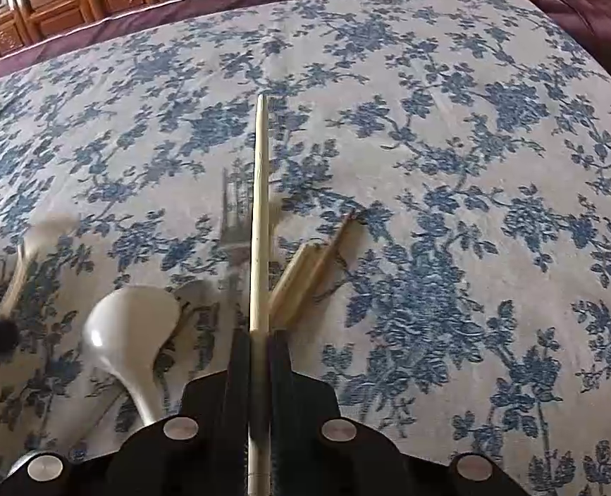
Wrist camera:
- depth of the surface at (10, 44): 111.0 centimetres
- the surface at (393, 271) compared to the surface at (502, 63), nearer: The surface at (393, 271)
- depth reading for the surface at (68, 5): 104.0 centimetres
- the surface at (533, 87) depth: 30.2 centimetres
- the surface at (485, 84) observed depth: 31.1 centimetres
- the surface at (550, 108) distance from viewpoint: 28.3 centimetres
